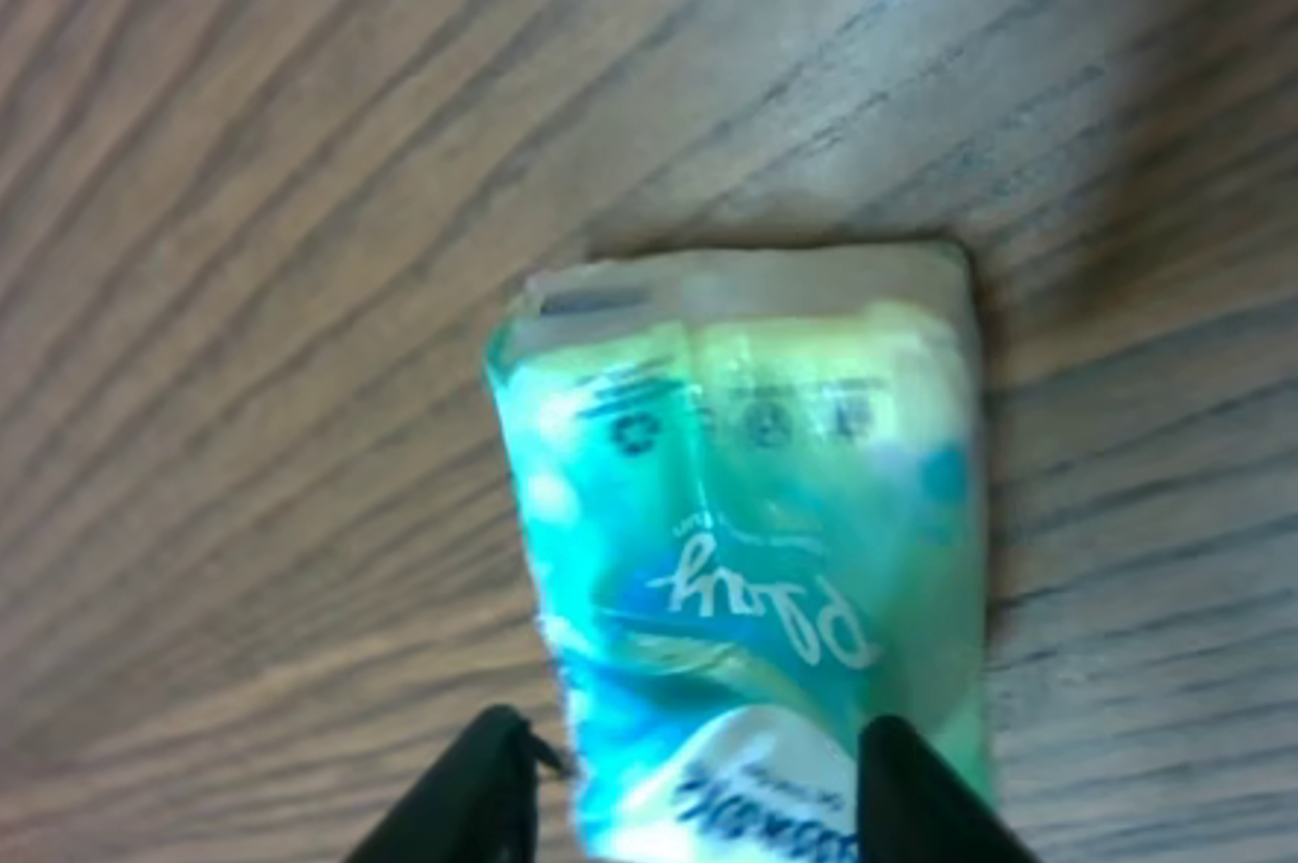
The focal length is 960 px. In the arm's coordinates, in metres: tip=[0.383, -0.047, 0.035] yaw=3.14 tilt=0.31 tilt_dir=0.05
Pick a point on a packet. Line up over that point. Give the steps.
Packet: pixel (738, 386)
Spot straight below the gripper: (738, 714)
Gap right in the picture ≈ -0.004 m
Gap up in the picture ≈ 0.033 m
Picture right, in the arm's axes = (cos(yaw), sin(yaw)) = (cos(3.14), sin(3.14)) = (-1.000, 0.002)
Picture up, in the arm's axes = (-sin(yaw), cos(yaw)) = (-0.002, -1.000)
Move = gap right * picture right + gap up * picture up = -0.004 * (-1.000, 0.002) + 0.033 * (-0.002, -1.000) = (0.004, -0.033) m
New position = tip + move = (0.383, -0.047) + (0.004, -0.033) = (0.387, -0.080) m
Distance to move = sqrt(0.004^2 + (-0.033)^2) = 0.033 m
Lined up before moving (within 0.02 m)? 0.033 >= 0.02, so no
